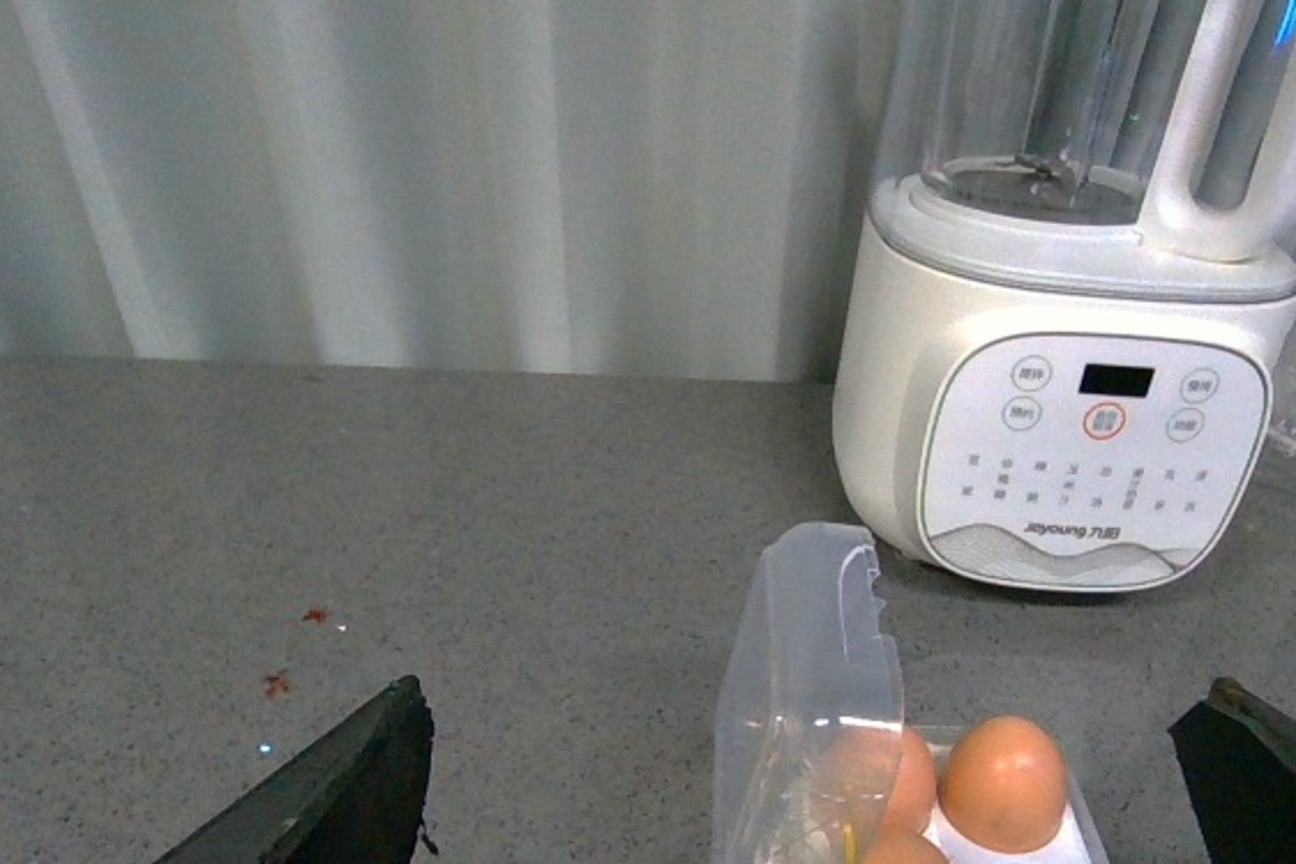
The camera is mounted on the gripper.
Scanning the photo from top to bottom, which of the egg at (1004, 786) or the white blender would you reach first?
the white blender
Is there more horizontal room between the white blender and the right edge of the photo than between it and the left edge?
no
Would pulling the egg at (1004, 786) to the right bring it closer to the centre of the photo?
no
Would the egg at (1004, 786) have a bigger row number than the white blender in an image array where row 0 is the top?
yes
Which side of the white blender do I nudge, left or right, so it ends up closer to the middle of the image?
right
